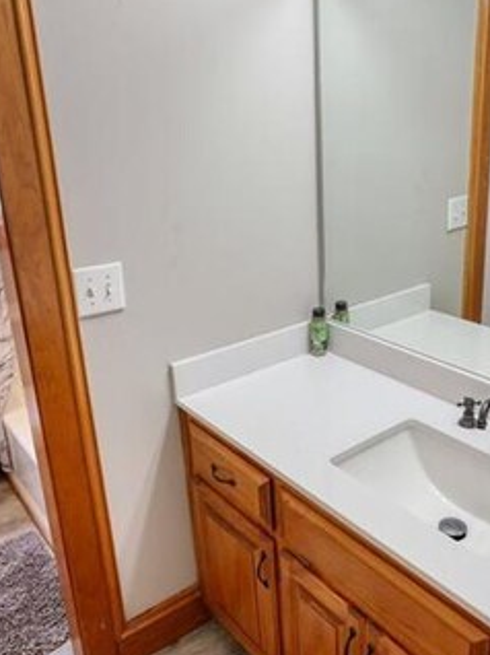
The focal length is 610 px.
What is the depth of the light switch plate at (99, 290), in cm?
149.6
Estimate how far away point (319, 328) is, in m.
1.938
